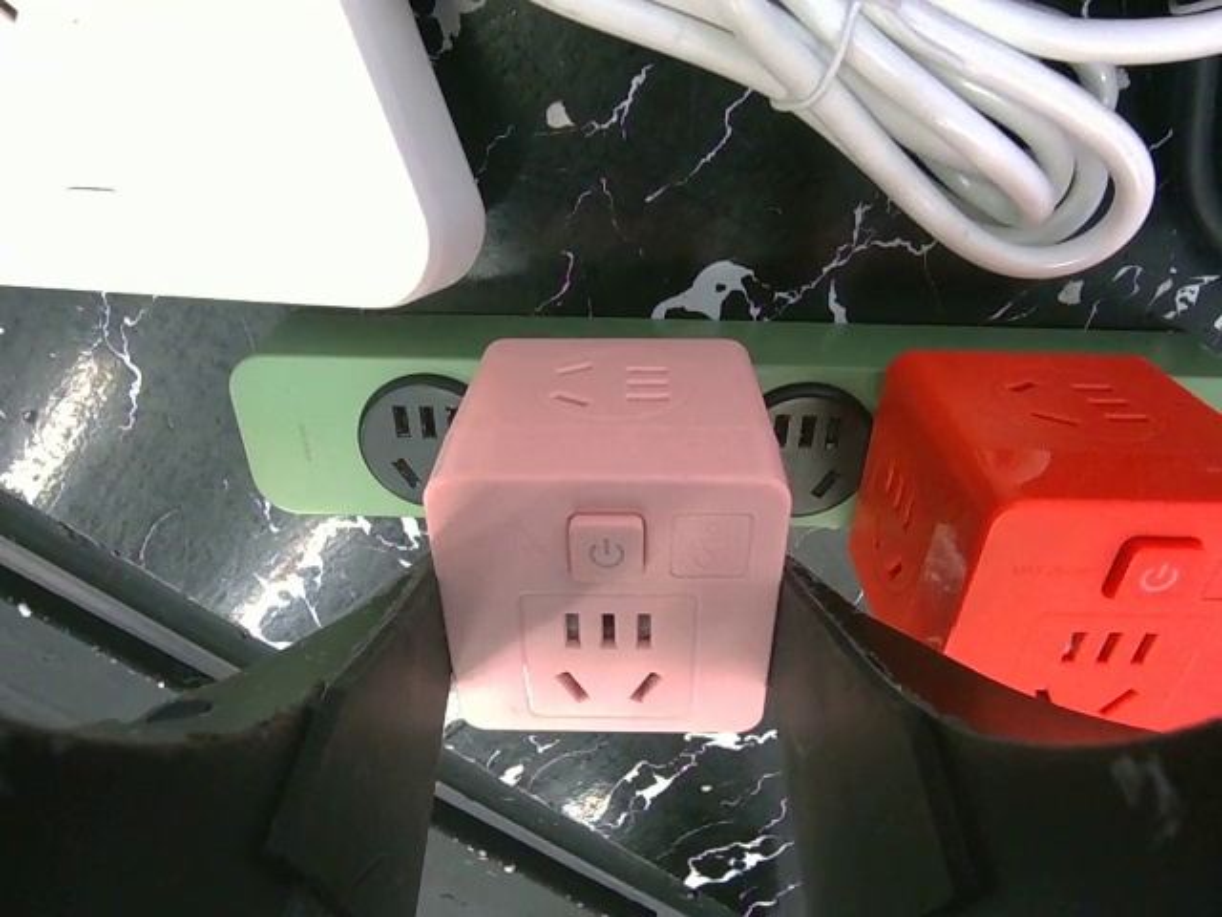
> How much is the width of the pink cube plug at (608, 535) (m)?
Best guess: 0.057 m.
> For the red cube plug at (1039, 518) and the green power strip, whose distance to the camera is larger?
That would be the green power strip.
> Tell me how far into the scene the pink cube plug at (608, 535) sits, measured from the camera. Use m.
Around 0.119 m.
